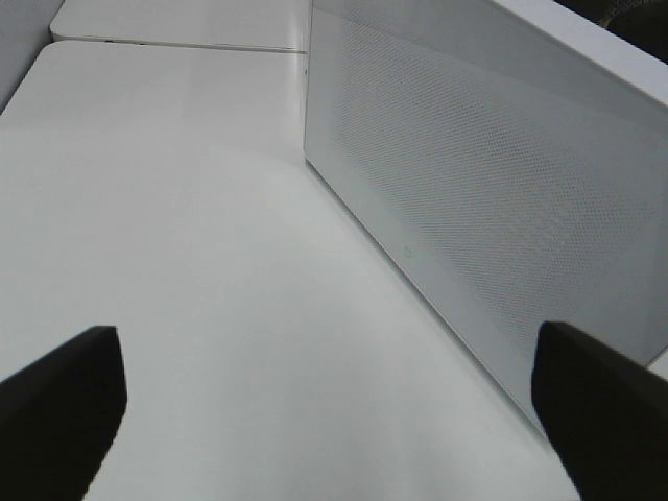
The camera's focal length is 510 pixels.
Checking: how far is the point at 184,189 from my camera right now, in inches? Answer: Roughly 19.3 in from the viewpoint.
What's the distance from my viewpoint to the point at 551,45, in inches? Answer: It's about 9.4 in away.
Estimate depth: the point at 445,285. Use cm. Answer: About 38.8 cm from the camera.
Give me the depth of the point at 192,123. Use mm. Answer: It's about 555 mm away.
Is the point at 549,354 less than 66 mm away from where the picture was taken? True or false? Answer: False.
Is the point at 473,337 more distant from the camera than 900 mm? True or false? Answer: False.
